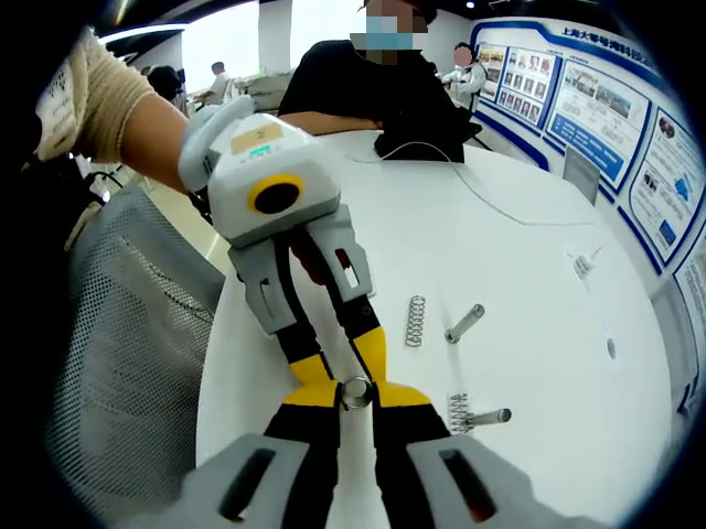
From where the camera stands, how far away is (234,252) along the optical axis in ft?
0.448

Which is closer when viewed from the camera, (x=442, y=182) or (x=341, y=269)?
(x=341, y=269)

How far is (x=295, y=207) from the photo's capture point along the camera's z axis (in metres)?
0.121

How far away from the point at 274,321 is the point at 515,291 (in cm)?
29.5

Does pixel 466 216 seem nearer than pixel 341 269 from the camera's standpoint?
No

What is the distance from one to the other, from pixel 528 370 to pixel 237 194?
1.007ft

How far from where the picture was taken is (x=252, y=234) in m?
0.126

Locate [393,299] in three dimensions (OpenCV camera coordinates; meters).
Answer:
(0.038, 0.030, 0.245)

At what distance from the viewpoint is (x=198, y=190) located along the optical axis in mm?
104

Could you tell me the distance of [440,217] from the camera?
1.120 feet

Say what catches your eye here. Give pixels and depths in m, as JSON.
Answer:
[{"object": "held spring", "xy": [355, 392], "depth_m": 0.113}]

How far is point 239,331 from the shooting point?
0.208 m

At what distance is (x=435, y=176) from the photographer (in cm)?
42.9

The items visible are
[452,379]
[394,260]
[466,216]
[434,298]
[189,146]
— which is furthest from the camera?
[466,216]

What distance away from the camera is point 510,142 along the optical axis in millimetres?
2275

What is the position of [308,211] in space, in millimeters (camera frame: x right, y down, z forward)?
(-29, -35, 131)

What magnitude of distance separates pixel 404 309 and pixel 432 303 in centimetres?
3.5

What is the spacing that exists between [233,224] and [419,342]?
0.622 feet
